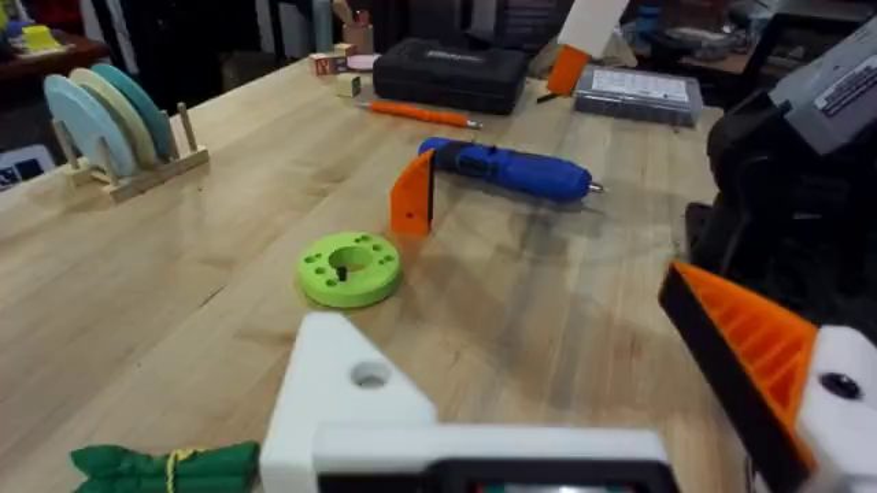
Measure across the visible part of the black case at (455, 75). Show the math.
Actual span ~ 23.5 cm
Edge pixels: (375, 66), (522, 84)
Apparent span = sqrt((522 - 375)**2 + (84 - 66)**2) = 148 px
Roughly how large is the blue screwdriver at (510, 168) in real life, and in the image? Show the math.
Actual span ~ 22.4 cm
Edge pixels: (421, 146), (603, 191)
Apparent span = sqrt((603 - 421)**2 + (191 - 146)**2) = 187 px
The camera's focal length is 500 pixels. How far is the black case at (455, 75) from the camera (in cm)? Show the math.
Depth = focal length * actual span / apparent span = 500 * 23.5 / 148 = 79.4 cm
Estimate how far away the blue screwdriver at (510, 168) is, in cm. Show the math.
Depth = focal length * actual span / apparent span = 500 * 22.4 / 187 = 59.9 cm
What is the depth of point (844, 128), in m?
0.33
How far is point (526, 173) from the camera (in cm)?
55.8
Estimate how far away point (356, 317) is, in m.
0.41
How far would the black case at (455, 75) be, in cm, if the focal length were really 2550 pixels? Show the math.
Depth = focal length * actual span / apparent span = 2550 * 23.5 / 148 = 404.9 cm
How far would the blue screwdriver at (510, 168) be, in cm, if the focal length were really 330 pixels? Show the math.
Depth = focal length * actual span / apparent span = 330 * 22.4 / 187 = 39.5 cm
